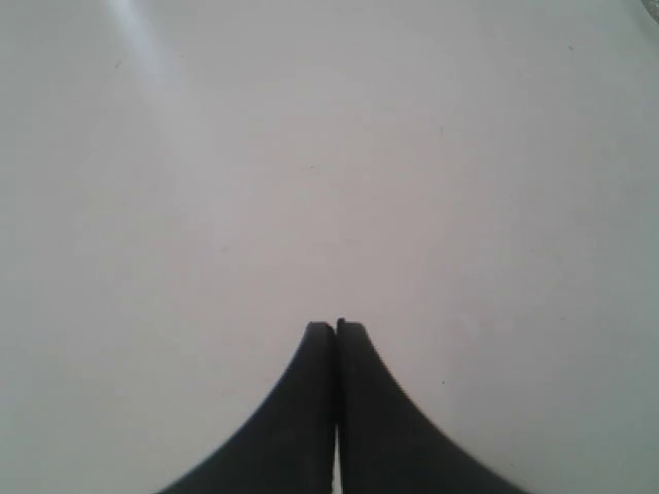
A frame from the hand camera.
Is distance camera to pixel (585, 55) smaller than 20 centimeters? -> nope
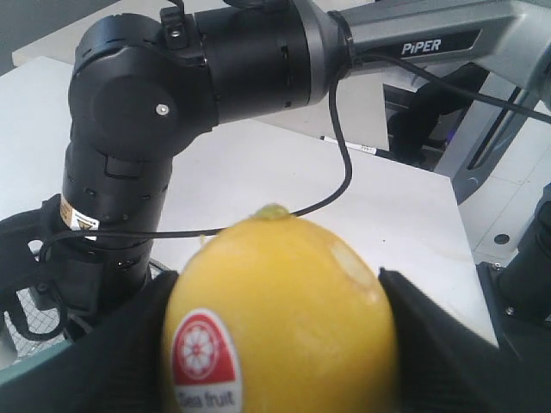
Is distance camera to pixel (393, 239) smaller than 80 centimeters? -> yep
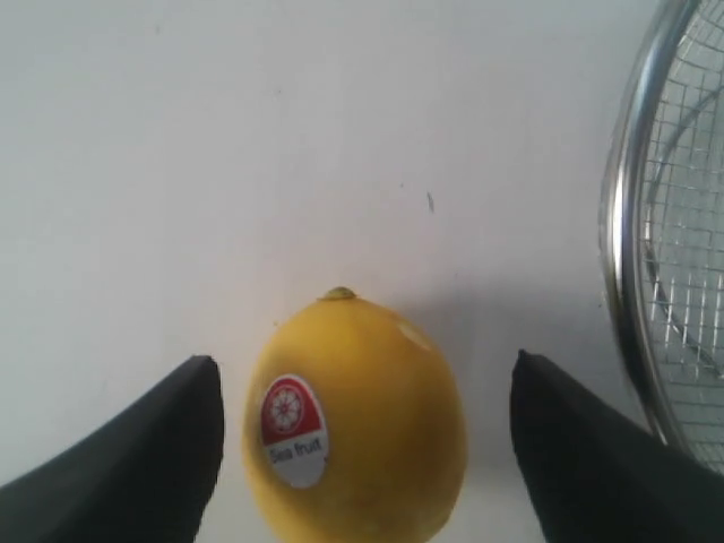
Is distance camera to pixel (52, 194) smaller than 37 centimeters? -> yep
